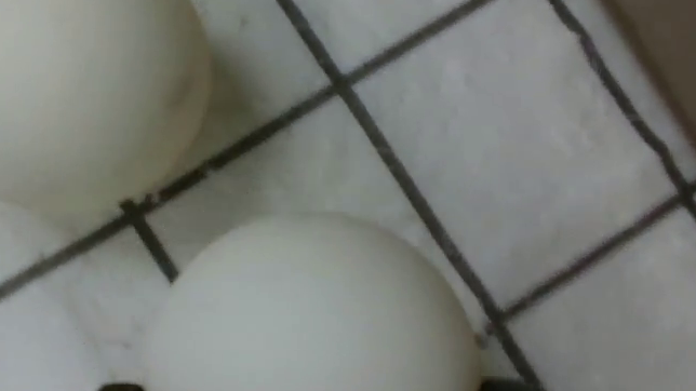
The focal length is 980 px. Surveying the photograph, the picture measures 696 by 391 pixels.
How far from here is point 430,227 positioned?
0.530 ft

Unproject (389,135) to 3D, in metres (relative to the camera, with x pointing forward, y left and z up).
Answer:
(0.161, -0.007, 0.010)

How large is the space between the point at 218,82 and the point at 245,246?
46 millimetres

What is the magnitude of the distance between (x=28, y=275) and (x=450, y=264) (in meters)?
0.067

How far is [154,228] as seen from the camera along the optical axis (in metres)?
0.152

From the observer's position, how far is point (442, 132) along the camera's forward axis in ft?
0.535

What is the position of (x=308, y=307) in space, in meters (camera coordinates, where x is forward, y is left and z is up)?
(0.112, 0.005, -0.013)

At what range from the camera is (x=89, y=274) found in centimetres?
15.0

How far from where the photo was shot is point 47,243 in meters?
0.149

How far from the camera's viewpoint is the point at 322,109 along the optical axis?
0.524ft

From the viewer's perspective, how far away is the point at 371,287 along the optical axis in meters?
0.116

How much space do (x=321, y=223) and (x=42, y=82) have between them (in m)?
0.039

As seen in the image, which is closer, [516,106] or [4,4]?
[4,4]

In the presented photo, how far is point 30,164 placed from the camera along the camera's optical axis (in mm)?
120

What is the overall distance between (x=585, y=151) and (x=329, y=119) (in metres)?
0.044

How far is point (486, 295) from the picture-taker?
0.162 m

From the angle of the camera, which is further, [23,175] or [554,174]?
[554,174]

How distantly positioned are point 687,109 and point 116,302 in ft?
0.314

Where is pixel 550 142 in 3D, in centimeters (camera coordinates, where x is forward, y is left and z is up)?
(16.7, -3.4, 0.9)

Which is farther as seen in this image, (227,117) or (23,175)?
(227,117)
